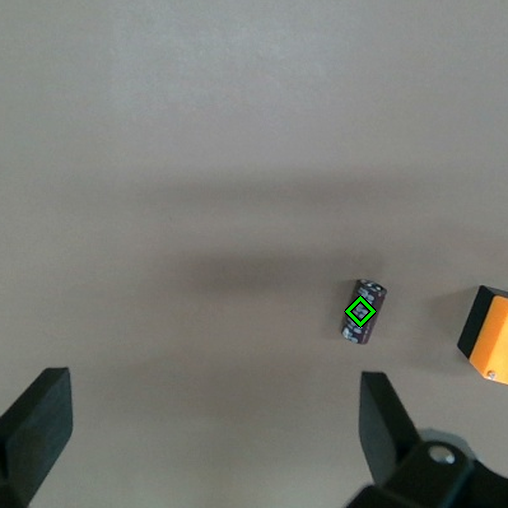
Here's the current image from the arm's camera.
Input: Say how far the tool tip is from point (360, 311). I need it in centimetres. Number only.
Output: 36.6
